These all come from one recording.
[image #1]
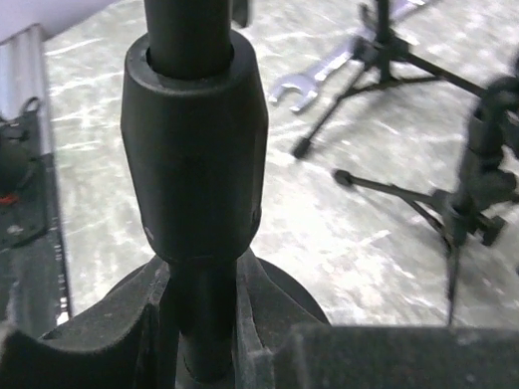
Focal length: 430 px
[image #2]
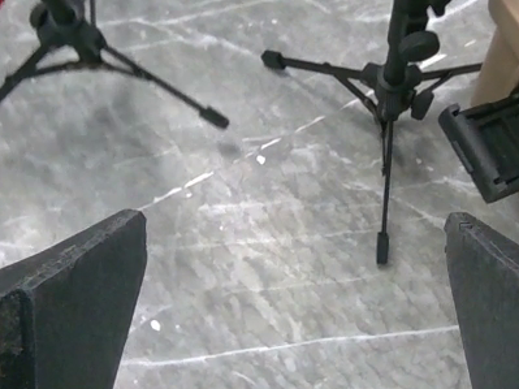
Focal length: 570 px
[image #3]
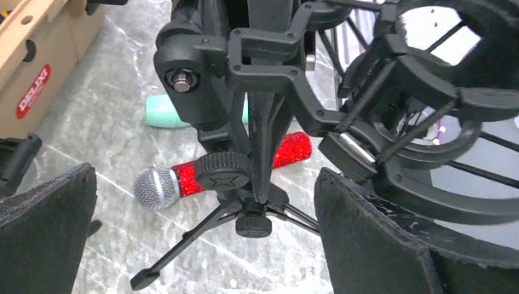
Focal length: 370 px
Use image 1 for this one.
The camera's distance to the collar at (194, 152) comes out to 6.6 centimeters.
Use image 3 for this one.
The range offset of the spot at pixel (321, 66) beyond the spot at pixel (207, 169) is 48.8 centimeters.
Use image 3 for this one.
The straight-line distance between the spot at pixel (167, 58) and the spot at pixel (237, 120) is 4.8 centimeters.
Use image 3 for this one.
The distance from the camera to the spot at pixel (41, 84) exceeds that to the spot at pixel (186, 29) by 30.3 centimeters.
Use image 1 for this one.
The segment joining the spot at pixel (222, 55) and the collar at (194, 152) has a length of 1.5 centimeters.
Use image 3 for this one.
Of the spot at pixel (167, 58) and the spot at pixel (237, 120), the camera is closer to the spot at pixel (167, 58).
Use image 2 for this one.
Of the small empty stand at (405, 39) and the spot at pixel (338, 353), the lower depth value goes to the small empty stand at (405, 39).
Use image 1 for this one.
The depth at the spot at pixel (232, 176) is 7.3 centimeters.
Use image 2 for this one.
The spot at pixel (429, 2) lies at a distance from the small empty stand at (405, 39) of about 2.3 centimeters.
